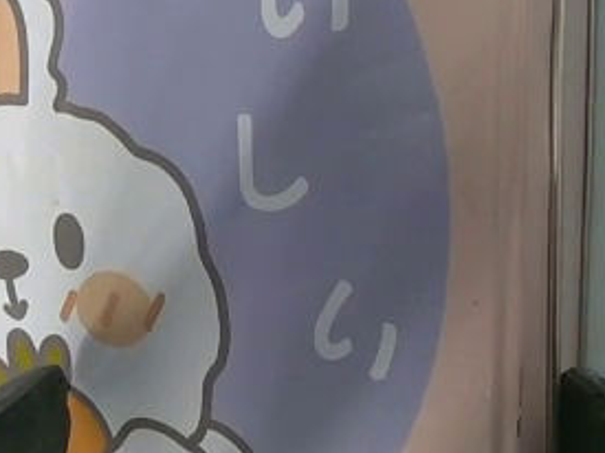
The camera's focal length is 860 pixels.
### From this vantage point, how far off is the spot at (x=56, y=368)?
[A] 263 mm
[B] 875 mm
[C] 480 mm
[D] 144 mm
[D] 144 mm

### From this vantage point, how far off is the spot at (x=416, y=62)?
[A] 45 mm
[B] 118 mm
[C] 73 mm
[B] 118 mm

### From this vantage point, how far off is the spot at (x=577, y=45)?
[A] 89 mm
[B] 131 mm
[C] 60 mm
[B] 131 mm

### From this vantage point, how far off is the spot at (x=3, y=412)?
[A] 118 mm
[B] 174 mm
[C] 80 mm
[A] 118 mm

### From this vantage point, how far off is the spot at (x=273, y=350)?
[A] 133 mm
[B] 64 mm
[A] 133 mm

